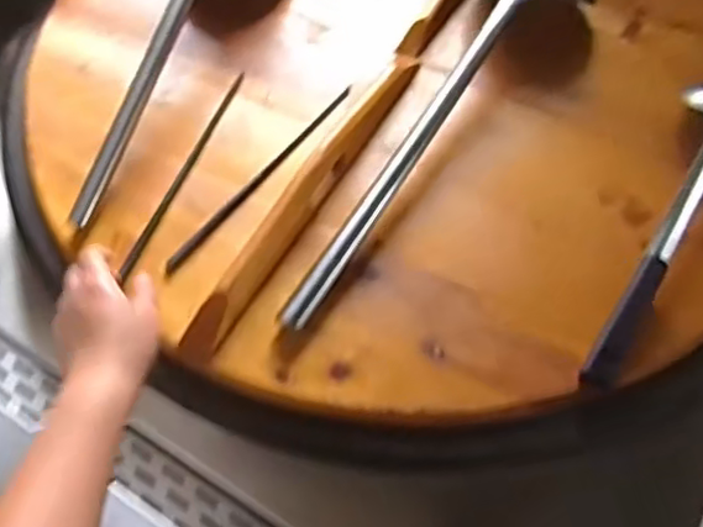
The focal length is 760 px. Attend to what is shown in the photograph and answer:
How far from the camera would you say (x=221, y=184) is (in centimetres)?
71.6

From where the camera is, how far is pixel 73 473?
15.28 inches

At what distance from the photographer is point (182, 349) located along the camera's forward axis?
0.622 m

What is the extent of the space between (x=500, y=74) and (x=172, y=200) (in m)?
0.353

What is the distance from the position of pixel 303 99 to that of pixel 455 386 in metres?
0.331

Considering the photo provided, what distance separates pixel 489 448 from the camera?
24.58 inches

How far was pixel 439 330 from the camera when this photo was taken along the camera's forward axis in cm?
65.8

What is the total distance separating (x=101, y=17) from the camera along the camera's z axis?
82.3 centimetres

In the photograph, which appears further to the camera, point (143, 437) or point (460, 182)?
point (460, 182)

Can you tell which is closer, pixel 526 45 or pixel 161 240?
pixel 161 240

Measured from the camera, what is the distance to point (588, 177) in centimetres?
74.2

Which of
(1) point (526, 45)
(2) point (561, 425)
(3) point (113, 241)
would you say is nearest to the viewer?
(2) point (561, 425)

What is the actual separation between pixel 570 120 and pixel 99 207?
457 millimetres

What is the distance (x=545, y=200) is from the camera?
74.0 centimetres

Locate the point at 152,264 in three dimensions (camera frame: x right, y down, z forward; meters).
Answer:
(-0.177, 0.001, 0.657)

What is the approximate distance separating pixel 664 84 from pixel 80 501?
662mm

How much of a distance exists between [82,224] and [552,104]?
1.536 feet

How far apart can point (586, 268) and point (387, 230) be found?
0.569 ft

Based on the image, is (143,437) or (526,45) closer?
(143,437)

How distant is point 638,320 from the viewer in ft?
2.131

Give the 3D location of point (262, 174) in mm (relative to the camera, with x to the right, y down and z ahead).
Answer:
(-86, -85, 725)

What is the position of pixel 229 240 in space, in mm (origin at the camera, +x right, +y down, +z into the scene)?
(-113, -21, 687)

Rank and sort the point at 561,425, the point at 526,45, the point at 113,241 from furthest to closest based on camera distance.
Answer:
the point at 526,45 > the point at 113,241 > the point at 561,425
